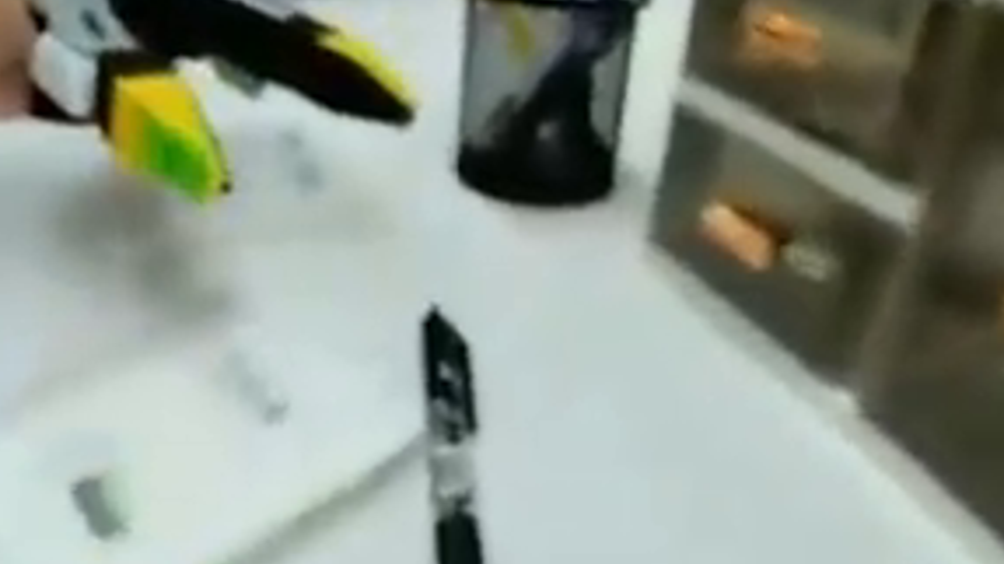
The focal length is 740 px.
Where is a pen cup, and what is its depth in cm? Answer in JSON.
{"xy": [547, 82], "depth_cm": 31.0}
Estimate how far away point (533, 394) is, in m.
0.225
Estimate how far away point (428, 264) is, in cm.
28.4
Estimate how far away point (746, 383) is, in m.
0.240
